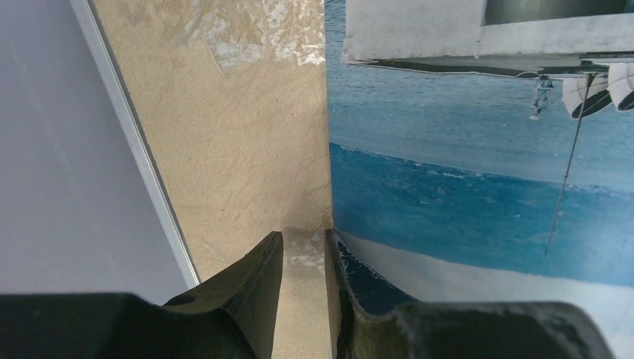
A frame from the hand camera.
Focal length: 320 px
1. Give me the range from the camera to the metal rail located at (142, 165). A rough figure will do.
Around 17 cm.
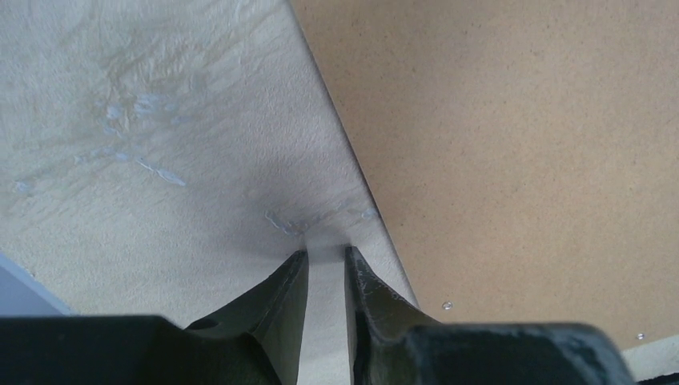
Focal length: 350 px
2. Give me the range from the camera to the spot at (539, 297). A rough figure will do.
Around 18 cm.
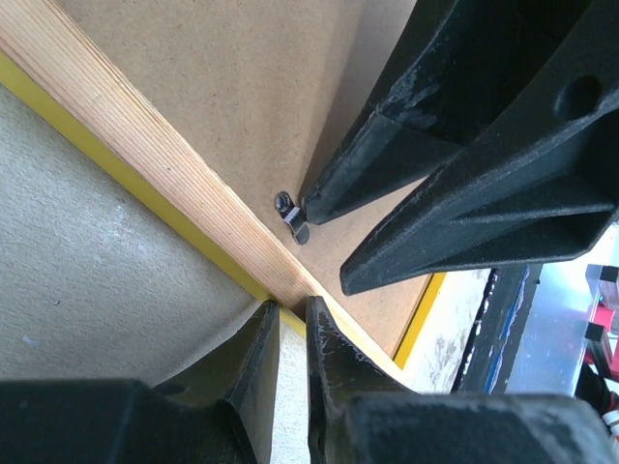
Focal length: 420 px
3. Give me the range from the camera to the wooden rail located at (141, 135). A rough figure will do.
Around 10 cm.
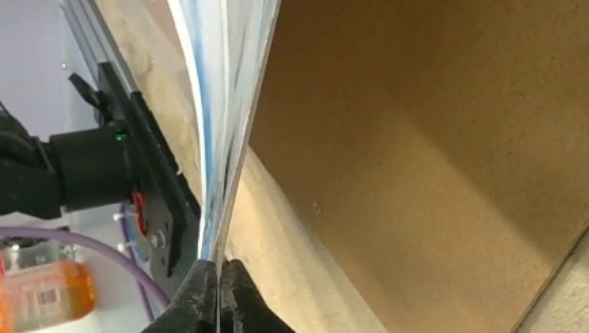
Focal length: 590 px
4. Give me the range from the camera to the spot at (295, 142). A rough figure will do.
Around 25 cm.
